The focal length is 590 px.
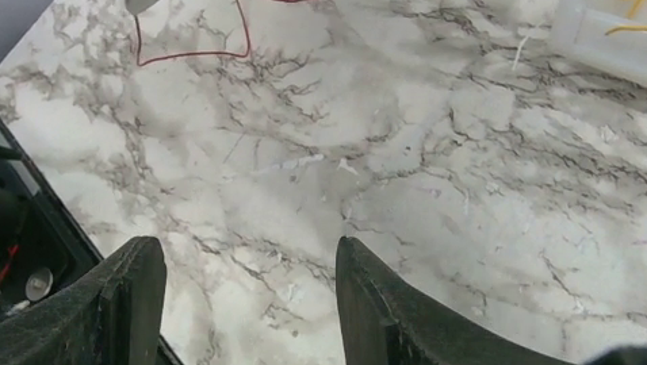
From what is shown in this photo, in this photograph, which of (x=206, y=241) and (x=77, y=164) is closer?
(x=206, y=241)

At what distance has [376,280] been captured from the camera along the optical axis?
0.111 metres

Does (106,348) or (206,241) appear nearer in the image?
(106,348)

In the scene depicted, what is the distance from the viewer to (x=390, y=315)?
0.093 metres

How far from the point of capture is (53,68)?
2.027 feet

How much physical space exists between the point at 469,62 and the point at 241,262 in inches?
8.12

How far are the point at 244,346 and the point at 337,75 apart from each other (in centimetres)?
20.8

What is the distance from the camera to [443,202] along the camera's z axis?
0.368 meters

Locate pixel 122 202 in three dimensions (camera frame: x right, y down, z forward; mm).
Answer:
(-171, 17, 485)

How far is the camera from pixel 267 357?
0.372 m

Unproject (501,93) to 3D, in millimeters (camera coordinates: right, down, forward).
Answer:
(111, -56, 382)

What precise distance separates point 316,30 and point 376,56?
0.214ft

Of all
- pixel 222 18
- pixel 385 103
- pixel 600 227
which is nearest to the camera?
pixel 600 227

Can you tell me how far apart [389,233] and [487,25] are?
15.9 centimetres

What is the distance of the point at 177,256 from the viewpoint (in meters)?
0.436

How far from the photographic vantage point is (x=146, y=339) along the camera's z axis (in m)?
0.126

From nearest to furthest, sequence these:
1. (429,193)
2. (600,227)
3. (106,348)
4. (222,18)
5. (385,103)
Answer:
1. (106,348)
2. (600,227)
3. (429,193)
4. (385,103)
5. (222,18)

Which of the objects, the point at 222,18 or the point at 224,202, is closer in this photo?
the point at 224,202

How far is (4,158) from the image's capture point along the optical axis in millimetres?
576

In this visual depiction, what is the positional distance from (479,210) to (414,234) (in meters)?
0.041

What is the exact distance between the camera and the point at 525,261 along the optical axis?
0.334 m

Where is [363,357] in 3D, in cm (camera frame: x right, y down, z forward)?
(0.7, 3.1, 10.6)

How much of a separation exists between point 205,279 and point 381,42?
0.710 ft
